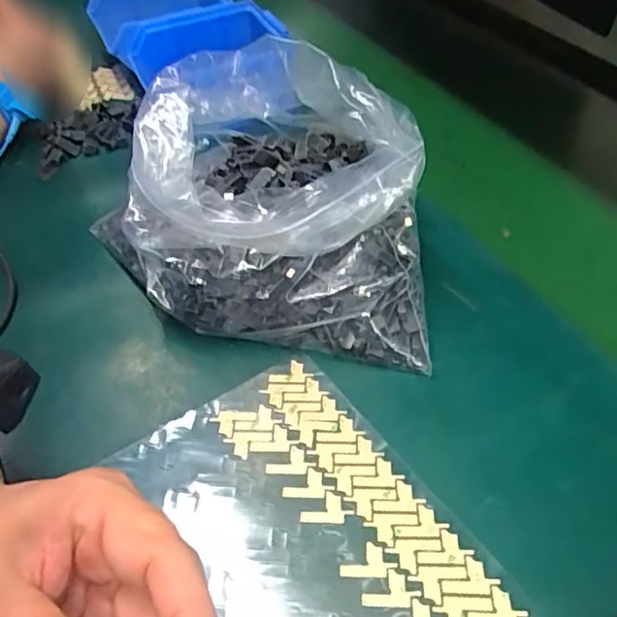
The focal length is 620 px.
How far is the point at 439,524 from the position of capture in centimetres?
30.8

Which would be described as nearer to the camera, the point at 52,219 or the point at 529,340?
the point at 529,340

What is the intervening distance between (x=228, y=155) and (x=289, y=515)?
0.801 ft

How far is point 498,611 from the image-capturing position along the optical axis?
0.914 feet

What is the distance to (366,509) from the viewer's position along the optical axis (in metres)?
0.32

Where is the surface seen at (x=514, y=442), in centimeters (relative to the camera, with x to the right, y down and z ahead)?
(11.2, 7.3, 33.5)

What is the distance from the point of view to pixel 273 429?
35.0 cm

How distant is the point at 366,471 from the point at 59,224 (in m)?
0.31

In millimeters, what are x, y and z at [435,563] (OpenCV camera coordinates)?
(60, 121, 294)

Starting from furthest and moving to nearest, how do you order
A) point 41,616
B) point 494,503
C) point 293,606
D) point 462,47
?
1. point 462,47
2. point 494,503
3. point 293,606
4. point 41,616

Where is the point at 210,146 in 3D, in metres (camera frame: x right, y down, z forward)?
(-0.069, -0.113, 0.429)

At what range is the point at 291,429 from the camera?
1.149 feet

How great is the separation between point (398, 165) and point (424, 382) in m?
0.13

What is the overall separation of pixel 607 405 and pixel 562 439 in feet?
0.12

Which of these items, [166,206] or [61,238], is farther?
[61,238]

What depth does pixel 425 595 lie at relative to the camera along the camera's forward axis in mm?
284

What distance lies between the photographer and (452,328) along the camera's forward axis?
0.40 m

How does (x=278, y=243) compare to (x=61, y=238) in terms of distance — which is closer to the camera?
(x=278, y=243)

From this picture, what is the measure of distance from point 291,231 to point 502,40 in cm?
54.6

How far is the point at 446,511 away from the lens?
31.3 cm

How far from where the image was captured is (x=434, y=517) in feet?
1.02

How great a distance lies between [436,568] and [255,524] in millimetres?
90

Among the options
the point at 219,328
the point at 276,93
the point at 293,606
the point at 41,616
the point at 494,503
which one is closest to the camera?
the point at 41,616
